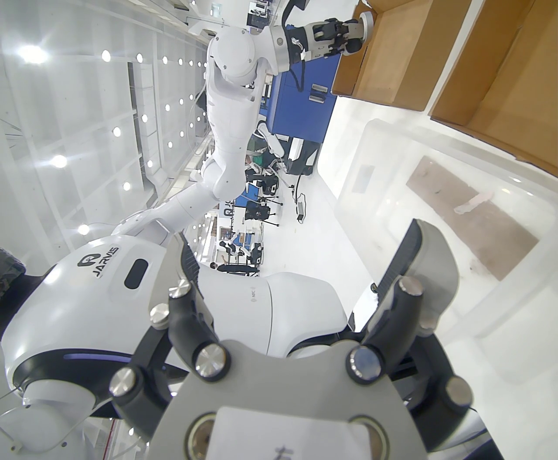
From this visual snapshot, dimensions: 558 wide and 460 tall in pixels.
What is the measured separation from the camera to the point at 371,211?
47.1 centimetres

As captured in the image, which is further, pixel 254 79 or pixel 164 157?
pixel 164 157

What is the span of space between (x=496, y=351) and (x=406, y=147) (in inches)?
13.31

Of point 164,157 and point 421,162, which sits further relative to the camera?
point 164,157

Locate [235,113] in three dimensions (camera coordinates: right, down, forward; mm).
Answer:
(-107, -214, 426)

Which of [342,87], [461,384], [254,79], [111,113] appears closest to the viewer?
[461,384]

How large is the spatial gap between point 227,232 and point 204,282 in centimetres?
379.3

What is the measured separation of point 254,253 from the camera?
3.53 m

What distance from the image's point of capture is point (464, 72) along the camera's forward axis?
245 mm

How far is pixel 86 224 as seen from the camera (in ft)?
12.21

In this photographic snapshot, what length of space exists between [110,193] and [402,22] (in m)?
5.62

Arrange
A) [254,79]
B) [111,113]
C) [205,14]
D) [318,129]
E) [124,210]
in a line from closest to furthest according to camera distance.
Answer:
[254,79] → [318,129] → [111,113] → [124,210] → [205,14]

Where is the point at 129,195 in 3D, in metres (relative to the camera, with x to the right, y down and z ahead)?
(-3.842, -0.530, 4.846)

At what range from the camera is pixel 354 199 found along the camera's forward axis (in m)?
0.45

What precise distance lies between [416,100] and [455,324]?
355 mm

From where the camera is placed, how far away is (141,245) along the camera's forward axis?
1.353ft

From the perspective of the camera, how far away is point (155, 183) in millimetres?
5600

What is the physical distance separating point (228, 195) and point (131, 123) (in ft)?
18.68

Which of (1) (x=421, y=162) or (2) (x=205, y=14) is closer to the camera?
(1) (x=421, y=162)

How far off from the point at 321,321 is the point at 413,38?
0.61 meters

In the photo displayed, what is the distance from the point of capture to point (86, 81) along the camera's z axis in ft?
10.85

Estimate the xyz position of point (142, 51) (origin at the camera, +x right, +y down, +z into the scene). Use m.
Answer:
(-3.375, -3.825, 4.456)

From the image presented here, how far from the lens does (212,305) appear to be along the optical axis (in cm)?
41.2
